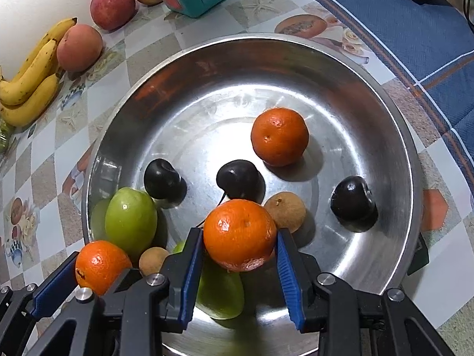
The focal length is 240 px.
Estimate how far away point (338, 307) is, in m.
0.06
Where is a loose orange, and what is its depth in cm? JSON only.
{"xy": [279, 137], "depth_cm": 13.5}
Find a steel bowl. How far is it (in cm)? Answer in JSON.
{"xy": [387, 124], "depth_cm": 12.2}
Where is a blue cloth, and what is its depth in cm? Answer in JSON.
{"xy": [414, 34], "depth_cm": 16.1}
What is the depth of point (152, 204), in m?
0.16
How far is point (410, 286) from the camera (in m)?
0.11
